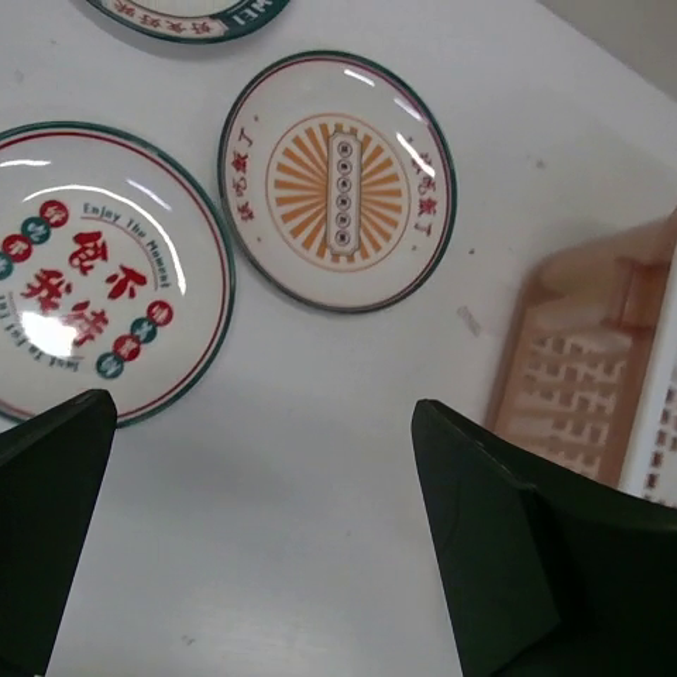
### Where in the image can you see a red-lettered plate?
(68, 270)

